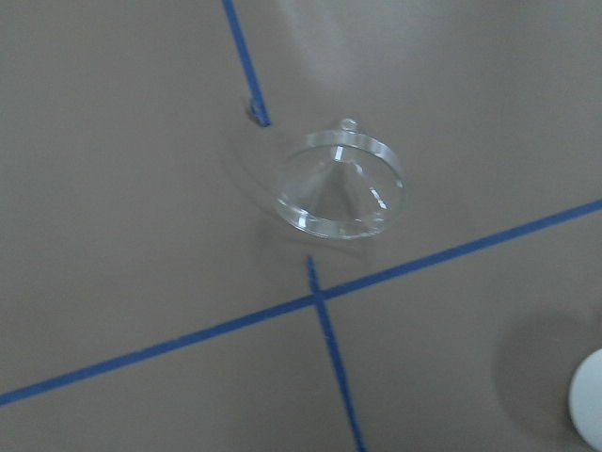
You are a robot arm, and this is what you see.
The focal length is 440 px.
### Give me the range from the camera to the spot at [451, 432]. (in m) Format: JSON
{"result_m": 0.391}

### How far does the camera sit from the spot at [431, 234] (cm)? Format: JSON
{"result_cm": 41.5}

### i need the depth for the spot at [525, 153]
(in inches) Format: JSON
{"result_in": 16.9}

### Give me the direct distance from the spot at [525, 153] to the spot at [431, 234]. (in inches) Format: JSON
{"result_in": 5.0}

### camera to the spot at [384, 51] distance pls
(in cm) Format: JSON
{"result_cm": 44.1}

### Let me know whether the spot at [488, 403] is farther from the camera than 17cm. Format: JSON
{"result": true}

